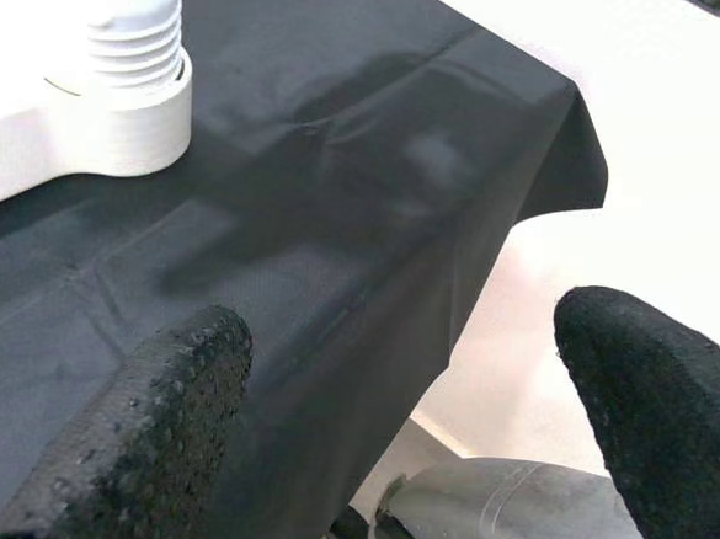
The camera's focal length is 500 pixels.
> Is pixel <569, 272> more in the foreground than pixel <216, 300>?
No.
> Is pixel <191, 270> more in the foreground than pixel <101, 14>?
No.
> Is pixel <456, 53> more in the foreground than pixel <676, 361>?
No.
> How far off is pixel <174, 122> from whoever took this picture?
Around 19.5 cm.
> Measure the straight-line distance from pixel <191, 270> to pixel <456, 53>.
I'd say 26.5 cm.
